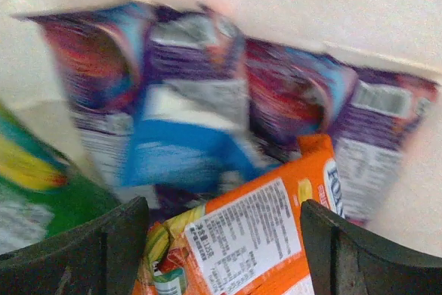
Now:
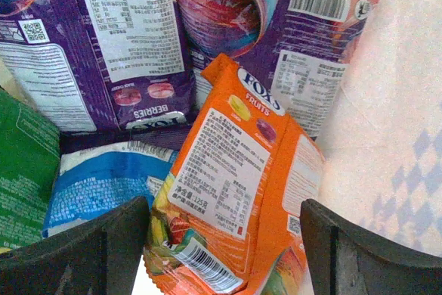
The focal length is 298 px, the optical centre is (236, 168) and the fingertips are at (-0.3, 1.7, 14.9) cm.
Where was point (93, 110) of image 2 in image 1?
[158, 192]
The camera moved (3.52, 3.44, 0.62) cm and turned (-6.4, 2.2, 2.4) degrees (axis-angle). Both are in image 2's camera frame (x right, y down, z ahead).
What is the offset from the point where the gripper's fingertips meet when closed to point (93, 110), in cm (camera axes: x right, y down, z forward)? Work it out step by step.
Match in image 1: (158, 192)
Lens distortion: small
Without the rotation = (158, 192) rotated by (6.4, -2.2, -2.4) degrees = (146, 162)
Shift in x = 146 − 93 = 53 px
Pixels from centre = 146 − 236 = -90 px
Depth = (focal length × move right − pixels from centre × move ahead) / shift = (298 × 3.52 − (-90) × 0.62) / 53 = (1048.96 − (-55.8)) / 53 = 1104.76 / 53 = 20.8 cm
Right of the camera = (x − centre x) × depth / focal length = (93 − 236) × 20.8 / 298 = -10.0 cm
Down from the camera = (y − centre y) × depth / focal length = (110 − 168) × 20.8 / 298 = -4.0 cm
From the fingertips = (right, down, depth) − fingertips = (-10.0, -4.0, 20.8) − (-0.3, 1.7, 14.9) = (-9.7, -5.7, 5.9) cm
Is that point where the fingertips would close? no
